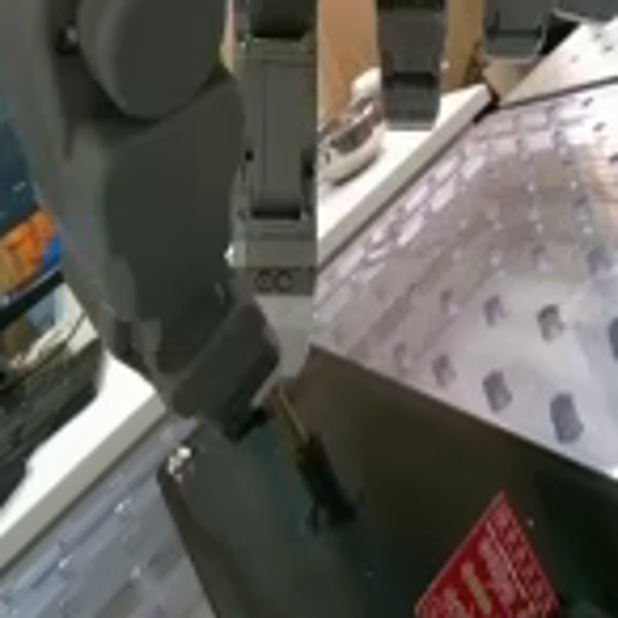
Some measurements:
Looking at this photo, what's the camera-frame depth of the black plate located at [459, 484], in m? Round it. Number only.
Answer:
0.13
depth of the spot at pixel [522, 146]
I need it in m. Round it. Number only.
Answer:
0.28
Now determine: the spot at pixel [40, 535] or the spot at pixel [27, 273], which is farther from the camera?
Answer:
spot at pixel [27, 273]
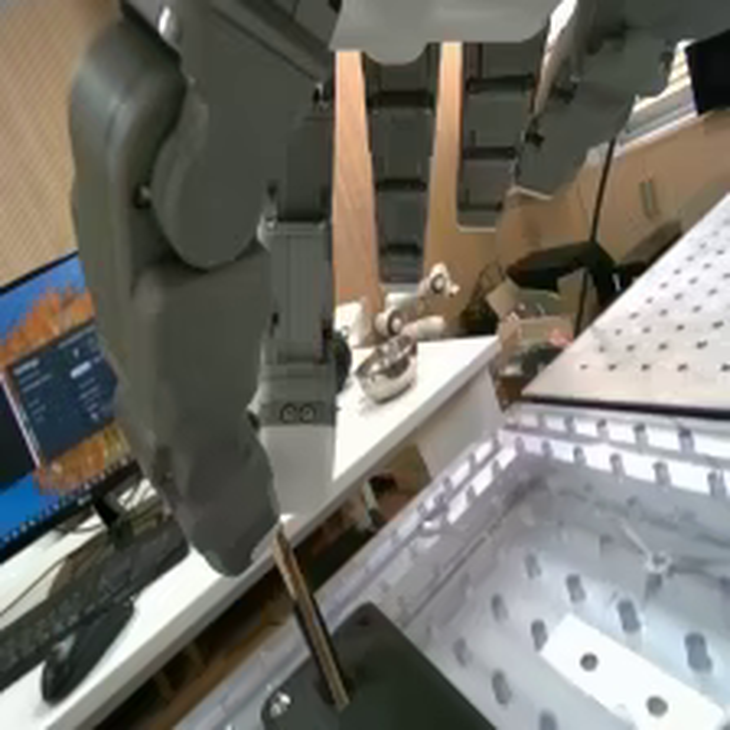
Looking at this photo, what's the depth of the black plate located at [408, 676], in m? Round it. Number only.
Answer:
0.19
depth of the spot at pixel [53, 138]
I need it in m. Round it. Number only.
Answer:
2.27
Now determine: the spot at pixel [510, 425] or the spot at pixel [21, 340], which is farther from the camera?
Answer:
spot at pixel [21, 340]
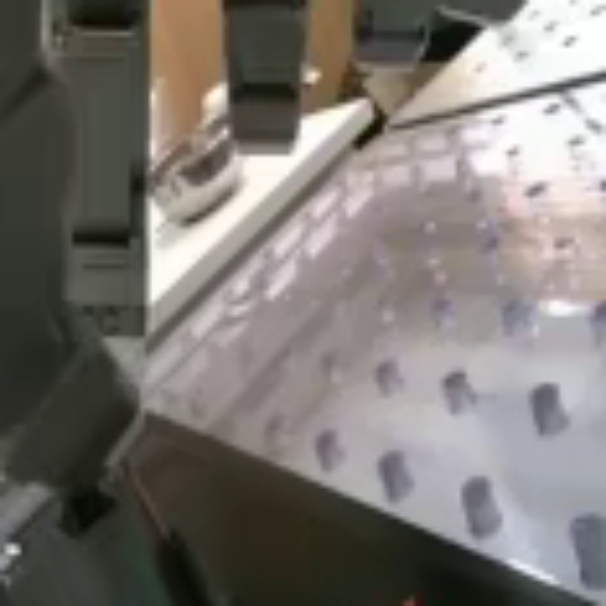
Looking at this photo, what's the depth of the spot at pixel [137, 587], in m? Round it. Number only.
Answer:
0.17
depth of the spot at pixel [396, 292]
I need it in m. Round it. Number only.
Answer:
0.24
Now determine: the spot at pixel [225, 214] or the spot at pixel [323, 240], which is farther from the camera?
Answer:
spot at pixel [225, 214]
